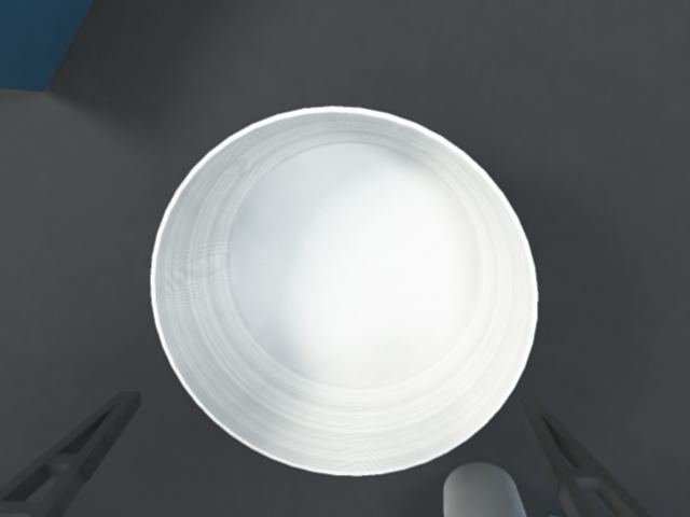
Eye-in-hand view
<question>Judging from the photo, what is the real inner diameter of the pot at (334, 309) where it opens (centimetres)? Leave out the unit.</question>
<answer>13.9</answer>
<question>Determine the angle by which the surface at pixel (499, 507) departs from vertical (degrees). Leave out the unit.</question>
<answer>3</answer>
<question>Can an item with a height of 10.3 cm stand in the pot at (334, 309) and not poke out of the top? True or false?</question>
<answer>False.</answer>
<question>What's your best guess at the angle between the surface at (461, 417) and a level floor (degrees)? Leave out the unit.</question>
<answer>83</answer>
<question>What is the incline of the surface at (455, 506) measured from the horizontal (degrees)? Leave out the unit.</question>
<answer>87</answer>
